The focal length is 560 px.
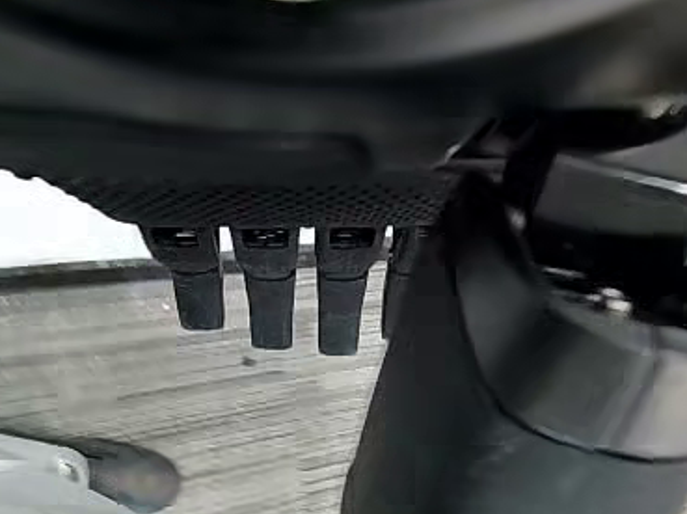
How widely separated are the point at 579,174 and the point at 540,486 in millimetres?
32

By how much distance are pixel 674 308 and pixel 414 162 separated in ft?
0.11

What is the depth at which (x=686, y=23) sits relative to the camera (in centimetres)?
5.2

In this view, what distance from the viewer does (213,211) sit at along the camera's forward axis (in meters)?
0.09

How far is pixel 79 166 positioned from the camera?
0.06 meters

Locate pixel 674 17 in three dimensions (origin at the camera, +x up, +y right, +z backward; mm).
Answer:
(20, 28, -51)

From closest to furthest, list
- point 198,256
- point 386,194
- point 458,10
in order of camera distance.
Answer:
point 458,10
point 386,194
point 198,256

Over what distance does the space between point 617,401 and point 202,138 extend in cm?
4.8

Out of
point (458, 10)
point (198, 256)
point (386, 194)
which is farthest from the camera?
point (198, 256)

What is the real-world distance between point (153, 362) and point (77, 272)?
11.5 centimetres

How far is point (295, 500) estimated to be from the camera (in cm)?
58.4

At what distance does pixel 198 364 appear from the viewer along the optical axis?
57.1 cm

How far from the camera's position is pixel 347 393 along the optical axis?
0.63 meters

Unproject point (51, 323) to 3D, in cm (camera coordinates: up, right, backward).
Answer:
(-6.4, -28.3, -53.1)

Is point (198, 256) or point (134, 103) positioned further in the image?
point (198, 256)

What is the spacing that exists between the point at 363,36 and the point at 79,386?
56.0cm

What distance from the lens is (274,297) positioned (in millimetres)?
161

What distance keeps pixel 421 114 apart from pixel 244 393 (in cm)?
56.1

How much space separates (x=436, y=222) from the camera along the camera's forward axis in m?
0.07

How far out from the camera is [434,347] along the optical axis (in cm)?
6.1

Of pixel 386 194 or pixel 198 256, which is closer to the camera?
pixel 386 194

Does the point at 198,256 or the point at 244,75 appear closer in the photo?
the point at 244,75

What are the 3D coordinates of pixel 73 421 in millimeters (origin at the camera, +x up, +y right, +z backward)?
(-158, -259, -517)
